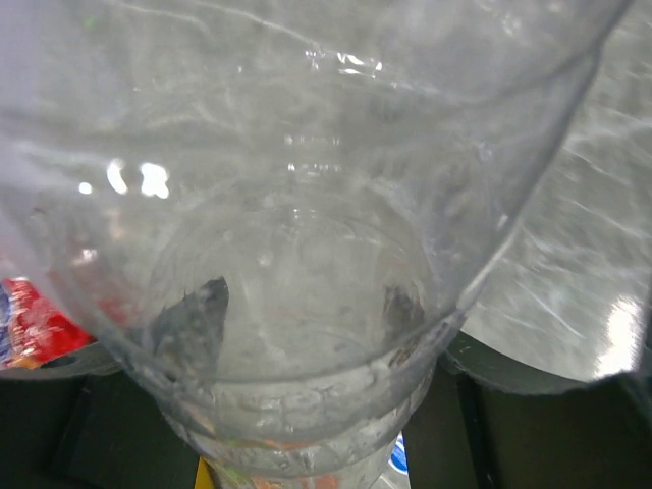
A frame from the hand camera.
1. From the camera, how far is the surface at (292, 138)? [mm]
348 millimetres
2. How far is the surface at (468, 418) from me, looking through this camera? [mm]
70 millimetres
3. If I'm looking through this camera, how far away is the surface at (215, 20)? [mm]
394 millimetres
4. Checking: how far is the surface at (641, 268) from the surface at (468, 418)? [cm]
24.4 centimetres
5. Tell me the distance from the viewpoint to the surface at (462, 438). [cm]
7.2 centimetres
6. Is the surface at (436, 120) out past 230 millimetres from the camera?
Yes
